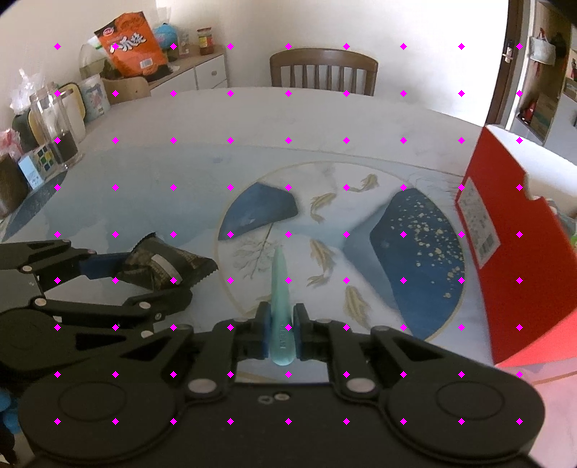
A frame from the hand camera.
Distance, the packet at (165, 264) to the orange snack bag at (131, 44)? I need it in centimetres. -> 79.4
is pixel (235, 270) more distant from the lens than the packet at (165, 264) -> yes
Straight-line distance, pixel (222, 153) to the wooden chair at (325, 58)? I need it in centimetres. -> 89.5
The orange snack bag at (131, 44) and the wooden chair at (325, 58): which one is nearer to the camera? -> orange snack bag
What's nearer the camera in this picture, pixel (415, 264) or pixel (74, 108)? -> pixel (415, 264)
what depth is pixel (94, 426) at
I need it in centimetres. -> 3.4
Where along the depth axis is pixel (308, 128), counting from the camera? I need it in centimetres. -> 40.1
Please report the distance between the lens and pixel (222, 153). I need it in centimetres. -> 35.6
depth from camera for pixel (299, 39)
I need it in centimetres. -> 92.0
